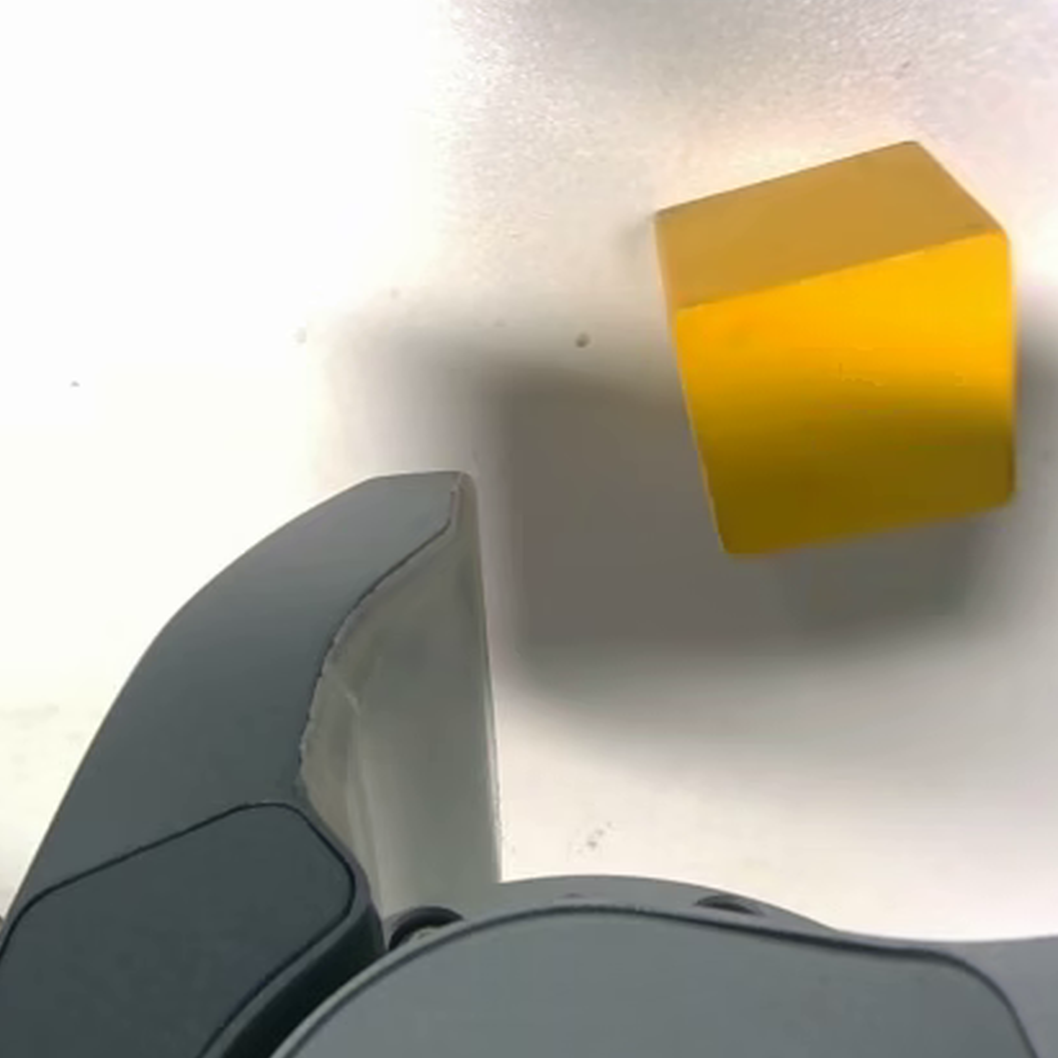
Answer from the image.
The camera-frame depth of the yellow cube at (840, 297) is 0.124 m.
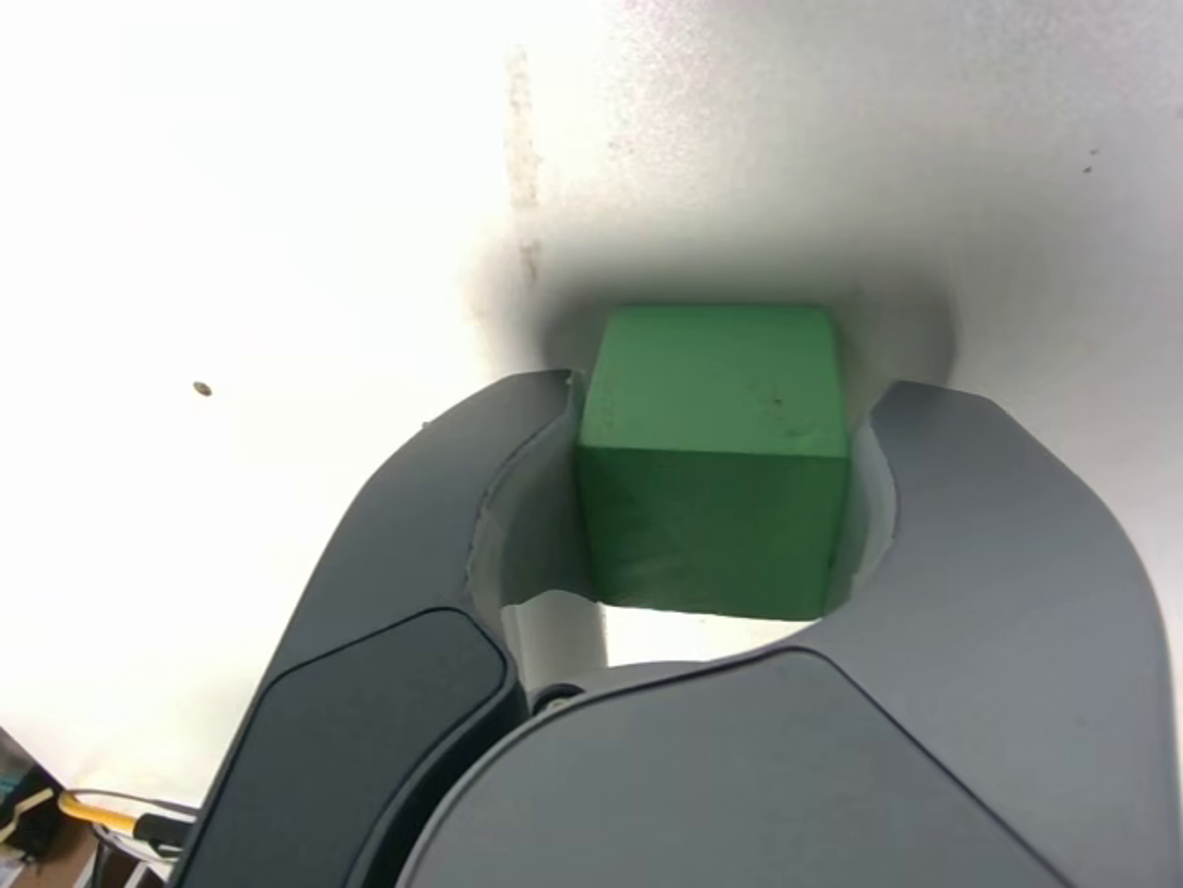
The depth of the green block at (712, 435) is 0.102 m.
